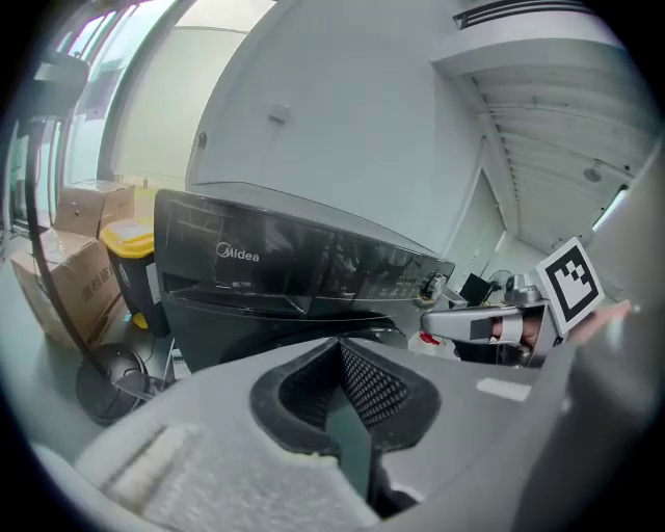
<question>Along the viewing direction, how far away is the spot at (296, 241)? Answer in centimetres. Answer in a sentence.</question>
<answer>The distance between the camera and the spot at (296, 241) comes out to 17.3 cm.</answer>
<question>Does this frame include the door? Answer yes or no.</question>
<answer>Yes.</answer>
